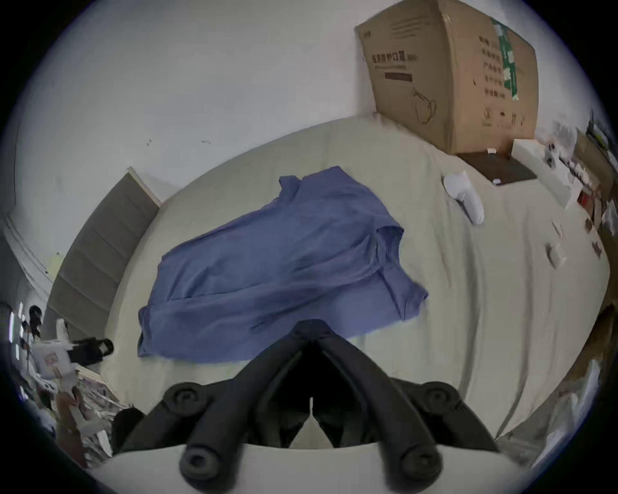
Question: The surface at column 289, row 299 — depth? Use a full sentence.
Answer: The surface at column 289, row 299 sits 26 centimetres from the camera.

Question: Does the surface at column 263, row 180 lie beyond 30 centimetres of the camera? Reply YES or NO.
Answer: YES

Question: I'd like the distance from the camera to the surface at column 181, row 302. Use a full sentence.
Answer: The surface at column 181, row 302 sits 33 centimetres from the camera.

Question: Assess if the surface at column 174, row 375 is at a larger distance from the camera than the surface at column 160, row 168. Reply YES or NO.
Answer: NO

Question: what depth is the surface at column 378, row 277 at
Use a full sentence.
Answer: The distance between the camera and the surface at column 378, row 277 comes out to 25 centimetres.

